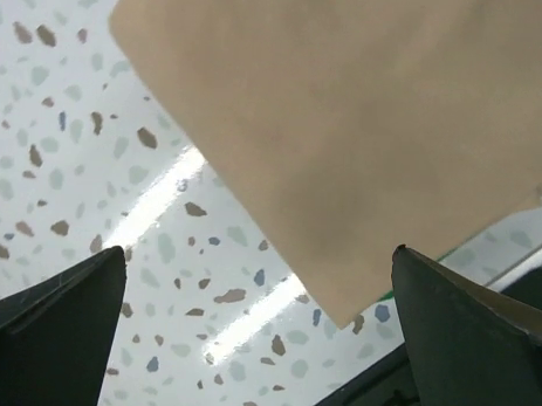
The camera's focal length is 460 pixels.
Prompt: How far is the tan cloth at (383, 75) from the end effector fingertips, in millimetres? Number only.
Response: 151

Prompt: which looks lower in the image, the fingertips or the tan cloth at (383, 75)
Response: the fingertips

